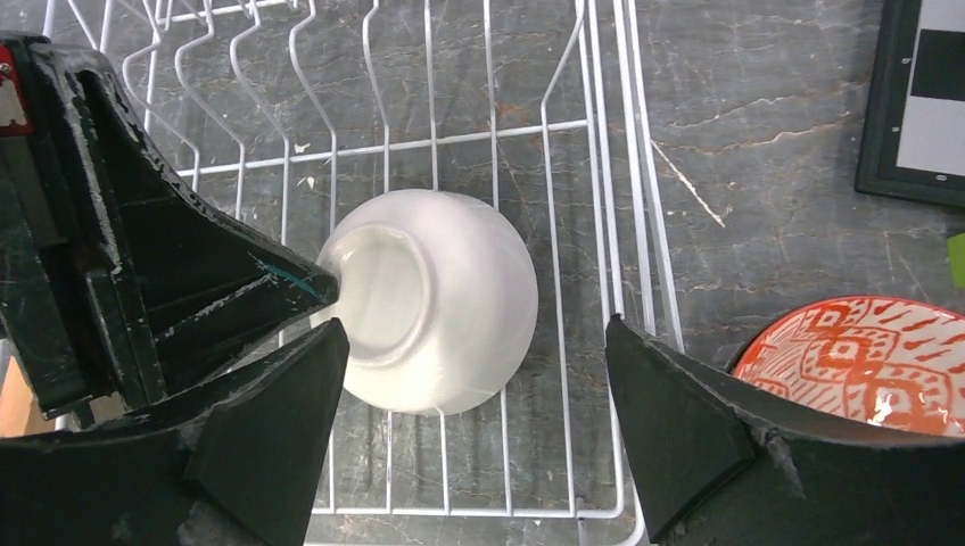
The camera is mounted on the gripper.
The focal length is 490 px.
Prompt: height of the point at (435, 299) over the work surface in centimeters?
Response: approx. 8.1cm

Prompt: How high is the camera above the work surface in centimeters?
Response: approx. 26.7cm

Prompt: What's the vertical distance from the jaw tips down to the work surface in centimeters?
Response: approx. 11.9cm

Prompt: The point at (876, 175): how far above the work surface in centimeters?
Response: approx. 2.1cm

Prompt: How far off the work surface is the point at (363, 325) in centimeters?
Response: approx. 7.4cm

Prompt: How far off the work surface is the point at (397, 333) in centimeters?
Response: approx. 7.8cm

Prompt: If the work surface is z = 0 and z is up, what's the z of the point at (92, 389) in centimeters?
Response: approx. 15.4cm

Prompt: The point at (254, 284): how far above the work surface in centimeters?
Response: approx. 11.3cm

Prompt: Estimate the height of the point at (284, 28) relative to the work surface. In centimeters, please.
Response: approx. 0.0cm

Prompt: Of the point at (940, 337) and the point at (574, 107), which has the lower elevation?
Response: the point at (574, 107)

